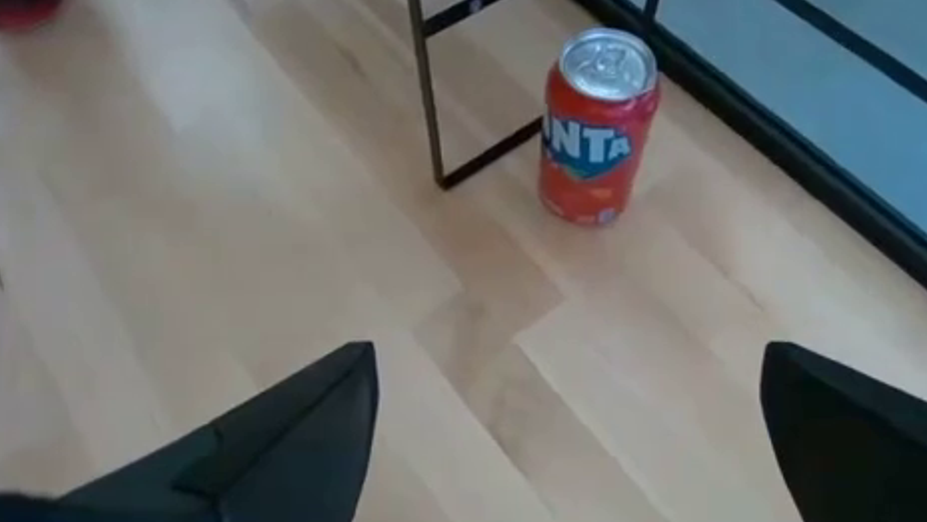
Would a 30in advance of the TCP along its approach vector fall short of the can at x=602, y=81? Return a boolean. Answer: False
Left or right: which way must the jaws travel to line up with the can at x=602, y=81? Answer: Right
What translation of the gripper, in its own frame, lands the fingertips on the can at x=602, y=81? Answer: Right by 1.5in, up by 1.1in, forward by 10.8in
